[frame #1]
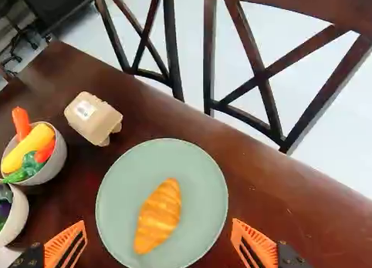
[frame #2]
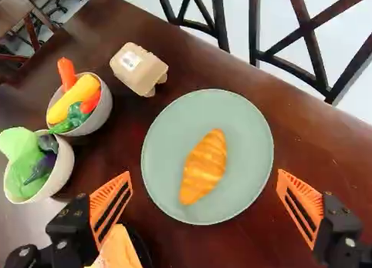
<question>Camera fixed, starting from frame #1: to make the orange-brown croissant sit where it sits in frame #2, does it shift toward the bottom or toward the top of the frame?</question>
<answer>toward the top</answer>
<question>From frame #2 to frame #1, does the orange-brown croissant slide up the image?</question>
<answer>no</answer>
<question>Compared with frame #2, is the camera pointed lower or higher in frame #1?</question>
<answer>higher</answer>
